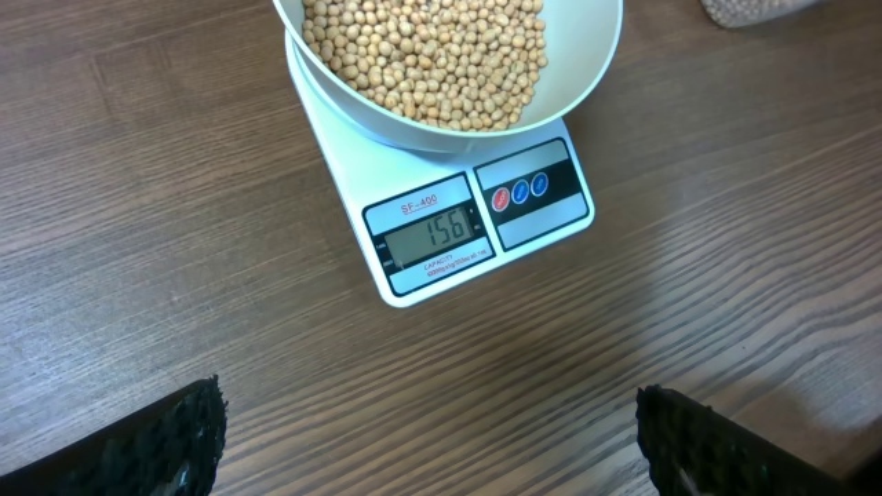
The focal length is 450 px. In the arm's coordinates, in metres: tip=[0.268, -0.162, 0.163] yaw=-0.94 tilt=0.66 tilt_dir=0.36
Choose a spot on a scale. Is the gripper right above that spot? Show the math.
Scale: pixel (451, 212)
Where the gripper would land: (379, 357)
Gap right in the picture: about 0.039 m
Gap up in the picture: about 0.086 m
Picture right, in the arm's axes = (cos(yaw), sin(yaw)) = (cos(-0.94), sin(-0.94)) = (0.590, -0.808)
Picture up, in the arm's axes = (-sin(yaw), cos(yaw)) = (0.808, 0.590)
Move = gap right * picture right + gap up * picture up = 0.039 * (0.590, -0.808) + 0.086 * (0.808, 0.590) = (0.092, 0.019) m
New position = tip + move = (0.268, -0.162) + (0.092, 0.019) = (0.360, -0.143) m
Distance to move = sqrt(0.092^2 + 0.019^2) = 0.094 m
Lined up (within 0.02 m)? 0.094 >= 0.02, so no
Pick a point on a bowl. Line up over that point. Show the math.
Bowl: pixel (583, 21)
Where the gripper would land: (379, 357)
Gap right in the picture: about 0.097 m
Gap up in the picture: about 0.180 m
Picture right, in the arm's axes = (cos(yaw), sin(yaw)) = (cos(-0.94), sin(-0.94)) = (0.590, -0.808)
Picture up, in the arm's axes = (-sin(yaw), cos(yaw)) = (0.808, 0.590)
Move = gap right * picture right + gap up * picture up = 0.097 * (0.590, -0.808) + 0.180 * (0.808, 0.590) = (0.203, 0.028) m
New position = tip + move = (0.268, -0.162) + (0.203, 0.028) = (0.471, -0.134) m
Distance to move = sqrt(0.203^2 + 0.028^2) = 0.205 m
Lined up to begin with (within 0.02 m)? 0.205 >= 0.02, so no
